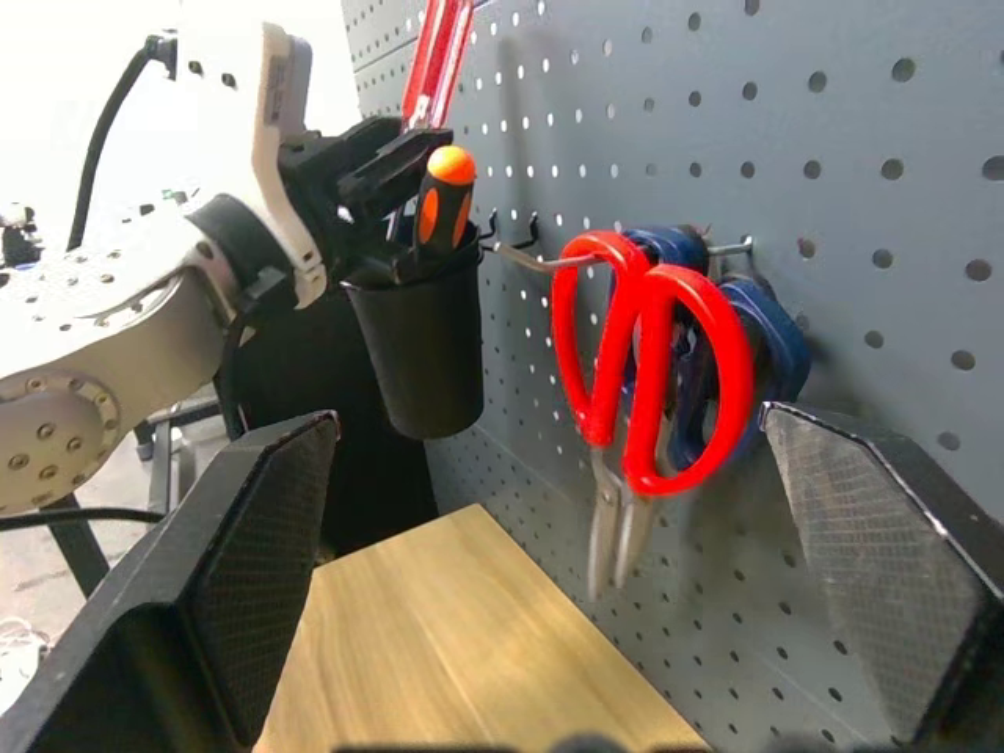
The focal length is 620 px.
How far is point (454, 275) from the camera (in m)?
0.304
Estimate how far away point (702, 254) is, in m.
0.220
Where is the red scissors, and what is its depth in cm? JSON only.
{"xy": [650, 291], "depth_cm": 20.2}
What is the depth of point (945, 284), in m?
0.162
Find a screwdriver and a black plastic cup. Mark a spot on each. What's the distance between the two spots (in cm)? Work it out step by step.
Screwdriver: pixel (447, 184), depth ≈ 26.1 cm
Black plastic cup: pixel (419, 328), depth ≈ 31.3 cm
Difference across the image ≈ 6.0 cm
Depth difference = 31.3 - 26.1 = 5.2 cm
Total distance = √(difference across the image² + depth difference²) = √(6.0² + 5.2²) = 7.9 cm
